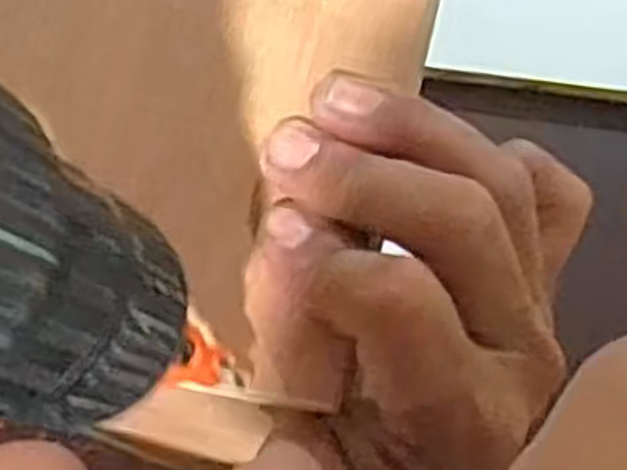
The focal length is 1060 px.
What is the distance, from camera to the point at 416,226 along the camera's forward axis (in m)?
0.23

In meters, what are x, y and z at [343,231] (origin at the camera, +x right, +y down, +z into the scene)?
(0.007, -0.001, 0.239)

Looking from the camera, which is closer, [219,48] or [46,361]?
[46,361]

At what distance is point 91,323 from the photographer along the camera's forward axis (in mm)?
156

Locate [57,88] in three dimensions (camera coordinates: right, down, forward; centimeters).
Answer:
(-6.4, -3.7, 27.2)

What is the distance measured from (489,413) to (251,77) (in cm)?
10.0

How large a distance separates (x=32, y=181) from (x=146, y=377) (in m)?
0.05

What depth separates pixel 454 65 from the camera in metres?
0.83

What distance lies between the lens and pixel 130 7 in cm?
27.7

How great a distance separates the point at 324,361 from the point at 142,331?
0.261ft

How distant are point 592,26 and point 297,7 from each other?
0.60 meters

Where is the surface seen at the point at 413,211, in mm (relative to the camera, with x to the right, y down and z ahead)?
(22, -5, 231)

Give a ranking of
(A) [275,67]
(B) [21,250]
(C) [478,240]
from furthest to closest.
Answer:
(A) [275,67] > (C) [478,240] > (B) [21,250]

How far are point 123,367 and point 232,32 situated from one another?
126mm

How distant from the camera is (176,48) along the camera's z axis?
0.27 meters

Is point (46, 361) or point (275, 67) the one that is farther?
point (275, 67)

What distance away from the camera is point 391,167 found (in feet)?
0.76

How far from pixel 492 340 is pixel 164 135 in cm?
9.4

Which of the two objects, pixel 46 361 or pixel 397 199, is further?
pixel 397 199

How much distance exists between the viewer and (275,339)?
0.24 m

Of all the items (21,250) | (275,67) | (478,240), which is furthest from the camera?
(275,67)

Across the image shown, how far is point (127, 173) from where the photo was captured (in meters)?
0.26

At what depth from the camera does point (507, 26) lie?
2.715 ft
